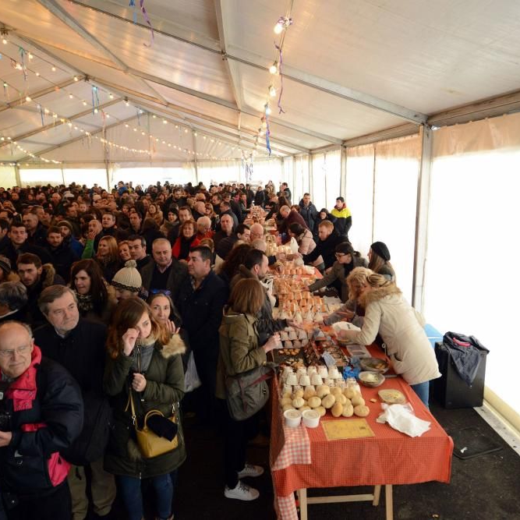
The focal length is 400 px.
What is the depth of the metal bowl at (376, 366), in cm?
309.0
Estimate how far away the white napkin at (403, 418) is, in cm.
236.7
